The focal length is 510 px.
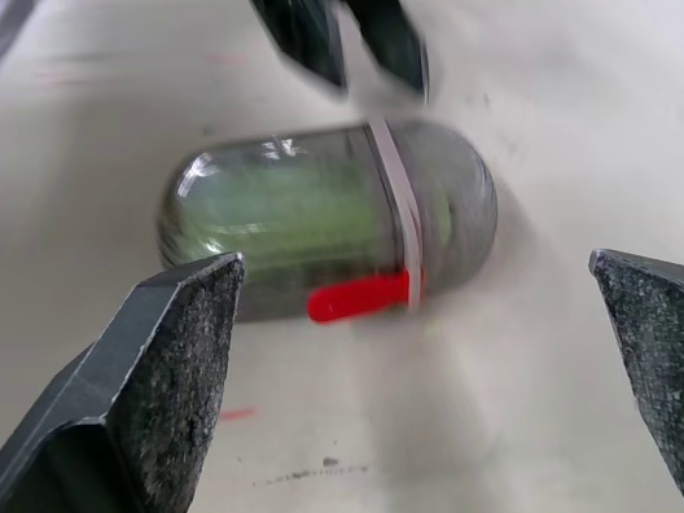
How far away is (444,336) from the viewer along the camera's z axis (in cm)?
16.8

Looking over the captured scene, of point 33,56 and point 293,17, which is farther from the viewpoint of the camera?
point 33,56

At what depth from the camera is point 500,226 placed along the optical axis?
0.201 metres

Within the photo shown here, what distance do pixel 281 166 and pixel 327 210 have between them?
0.88 inches

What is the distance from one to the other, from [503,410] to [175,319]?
4.40 inches

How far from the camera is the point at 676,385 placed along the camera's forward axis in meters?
0.073

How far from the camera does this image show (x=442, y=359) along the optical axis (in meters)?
0.162

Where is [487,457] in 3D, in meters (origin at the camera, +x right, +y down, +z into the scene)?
(0.041, 0.057, 0.143)

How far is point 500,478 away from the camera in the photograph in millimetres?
140

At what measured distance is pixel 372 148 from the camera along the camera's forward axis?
163mm

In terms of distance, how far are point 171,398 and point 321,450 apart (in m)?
0.087

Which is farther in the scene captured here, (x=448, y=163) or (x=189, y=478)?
(x=448, y=163)

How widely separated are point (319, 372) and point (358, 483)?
36 mm

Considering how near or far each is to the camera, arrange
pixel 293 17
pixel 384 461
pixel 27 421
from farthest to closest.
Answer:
1. pixel 293 17
2. pixel 384 461
3. pixel 27 421

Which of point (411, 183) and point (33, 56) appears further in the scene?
point (33, 56)

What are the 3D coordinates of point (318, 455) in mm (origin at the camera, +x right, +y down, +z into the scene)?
(-7, 57, 147)

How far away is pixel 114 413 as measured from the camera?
0.193 feet

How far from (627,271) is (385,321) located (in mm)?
96

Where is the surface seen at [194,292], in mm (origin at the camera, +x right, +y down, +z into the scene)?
(-23, 5, 80)

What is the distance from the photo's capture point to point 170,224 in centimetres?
15.8

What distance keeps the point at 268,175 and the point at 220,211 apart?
0.061 ft

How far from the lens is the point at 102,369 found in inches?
2.47

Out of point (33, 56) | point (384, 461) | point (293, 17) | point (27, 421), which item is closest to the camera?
point (27, 421)
